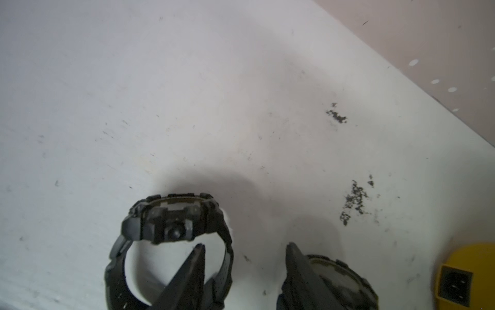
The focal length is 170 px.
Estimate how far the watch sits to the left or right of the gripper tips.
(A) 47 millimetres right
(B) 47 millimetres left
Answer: (B)
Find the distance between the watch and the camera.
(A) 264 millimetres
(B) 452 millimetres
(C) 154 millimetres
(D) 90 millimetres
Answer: (D)
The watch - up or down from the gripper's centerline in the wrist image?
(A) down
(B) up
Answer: (B)
